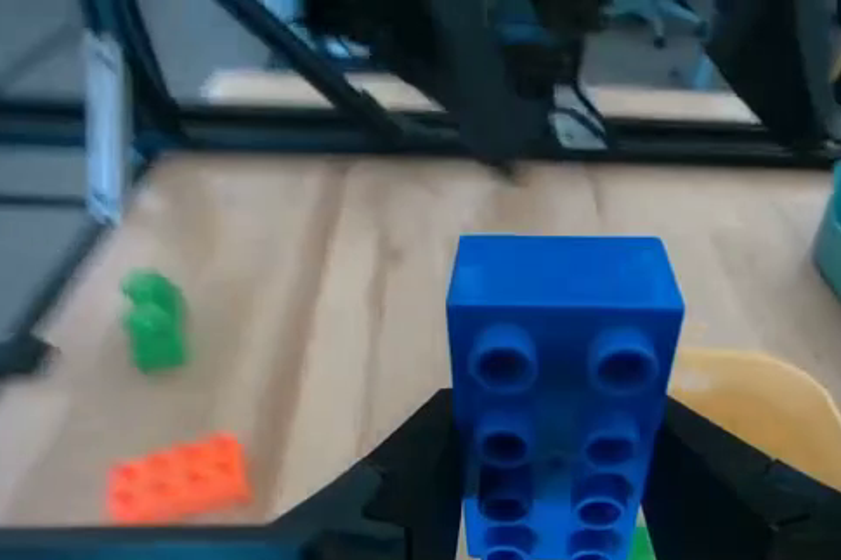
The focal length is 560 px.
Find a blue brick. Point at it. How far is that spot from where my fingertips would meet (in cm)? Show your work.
Where the fingertips would meet: pixel (543, 410), depth ≈ 10.9 cm
Blue brick: pixel (566, 399), depth ≈ 8.8 cm
Ahead = object depth - fingertip depth = 8.8 - 10.9 = -2.1 cm
Right of the fingertips ≈ 0.1 cm
Down from the fingertips ≈ -0.5 cm
Total distance = √(ahead² + right² + down²) = √((-2.1)² + 0.1² + (-0.5)²) = 2.2 cm
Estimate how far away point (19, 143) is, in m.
0.52
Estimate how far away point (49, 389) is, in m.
0.34
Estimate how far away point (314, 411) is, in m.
0.34
